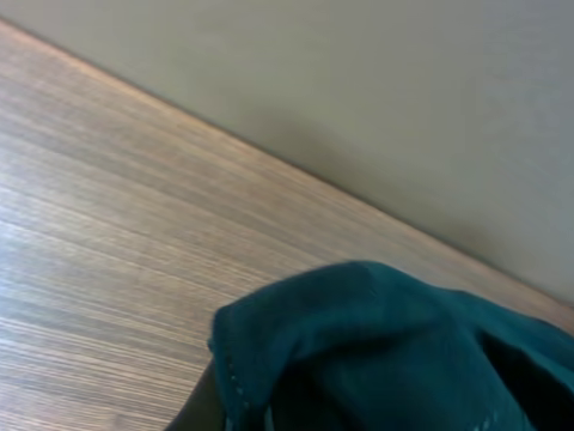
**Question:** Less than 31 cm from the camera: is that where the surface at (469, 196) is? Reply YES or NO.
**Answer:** NO

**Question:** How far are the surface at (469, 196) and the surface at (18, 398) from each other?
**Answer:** 44.0 cm

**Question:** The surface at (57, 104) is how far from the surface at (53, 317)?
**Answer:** 19.1 cm

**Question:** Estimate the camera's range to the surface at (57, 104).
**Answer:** 33.6 cm

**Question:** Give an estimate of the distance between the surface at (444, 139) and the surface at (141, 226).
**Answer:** 28.1 cm

